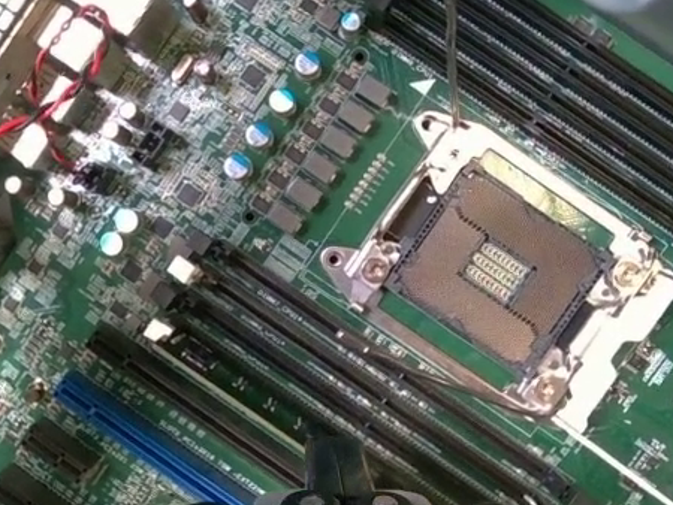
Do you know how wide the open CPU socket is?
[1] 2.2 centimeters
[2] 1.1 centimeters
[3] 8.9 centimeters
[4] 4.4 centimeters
3
